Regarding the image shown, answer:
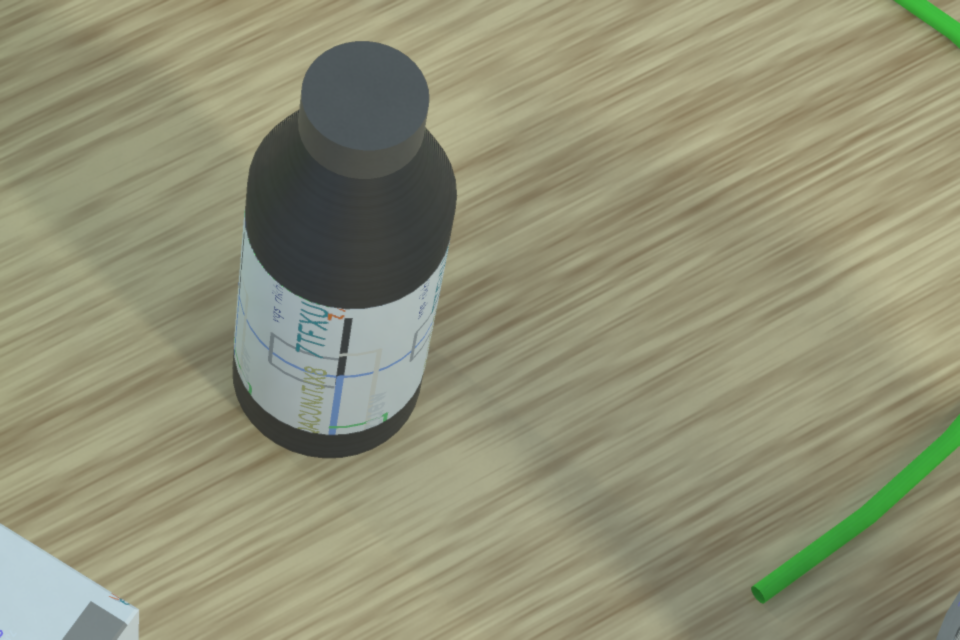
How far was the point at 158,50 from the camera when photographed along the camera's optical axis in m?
0.911

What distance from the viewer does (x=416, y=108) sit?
2.437 feet

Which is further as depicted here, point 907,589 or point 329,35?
point 329,35

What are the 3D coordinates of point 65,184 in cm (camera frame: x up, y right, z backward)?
(3.8, -11.5, -88.8)

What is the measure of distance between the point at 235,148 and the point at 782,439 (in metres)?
0.174

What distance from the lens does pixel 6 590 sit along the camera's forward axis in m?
0.750

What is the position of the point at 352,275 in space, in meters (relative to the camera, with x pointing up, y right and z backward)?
(0.011, -0.031, -0.768)

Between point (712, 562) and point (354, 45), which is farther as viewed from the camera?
point (712, 562)

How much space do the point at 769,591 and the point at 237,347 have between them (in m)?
0.155

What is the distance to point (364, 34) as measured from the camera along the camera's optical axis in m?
0.921

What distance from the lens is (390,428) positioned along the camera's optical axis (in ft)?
2.805

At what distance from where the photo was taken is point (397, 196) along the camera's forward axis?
29.84 inches

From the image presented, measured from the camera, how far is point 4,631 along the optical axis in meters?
0.745

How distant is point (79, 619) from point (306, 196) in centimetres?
11.3

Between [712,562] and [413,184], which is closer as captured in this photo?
[413,184]

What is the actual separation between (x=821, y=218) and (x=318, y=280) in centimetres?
19.4

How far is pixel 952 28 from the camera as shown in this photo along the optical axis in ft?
3.075
